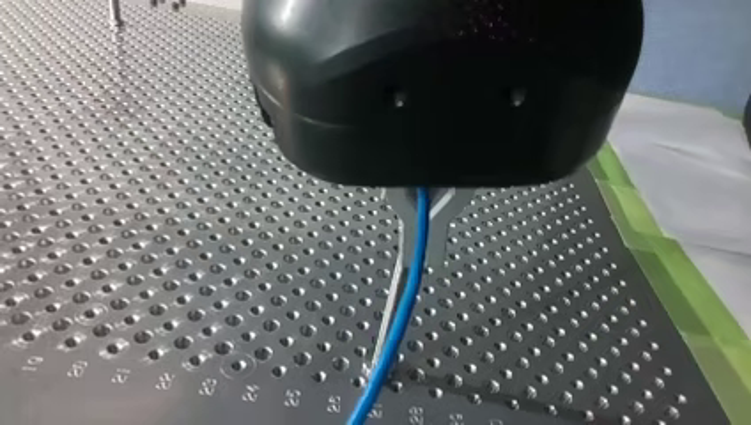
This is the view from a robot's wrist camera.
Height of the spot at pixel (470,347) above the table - 0 centimetres.
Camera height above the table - 21 centimetres.
